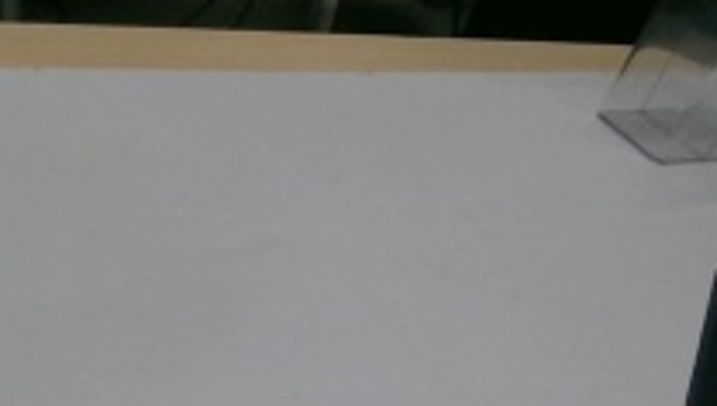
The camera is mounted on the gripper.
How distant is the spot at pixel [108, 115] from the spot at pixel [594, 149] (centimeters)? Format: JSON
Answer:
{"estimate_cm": 29.3}
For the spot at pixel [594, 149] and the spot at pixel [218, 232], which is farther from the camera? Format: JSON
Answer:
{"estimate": "spot at pixel [594, 149]"}
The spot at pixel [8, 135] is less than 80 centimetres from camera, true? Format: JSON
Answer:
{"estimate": true}
